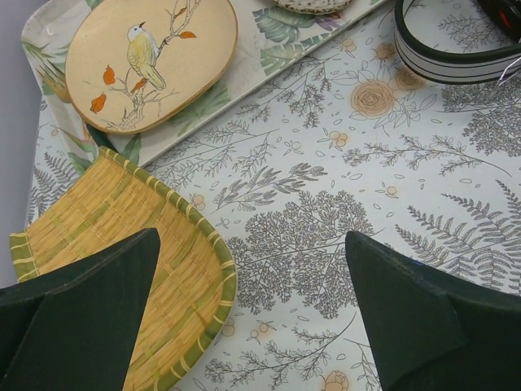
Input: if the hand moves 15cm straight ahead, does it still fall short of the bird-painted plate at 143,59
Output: Yes
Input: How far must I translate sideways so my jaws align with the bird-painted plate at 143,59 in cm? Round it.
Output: Left by 12cm
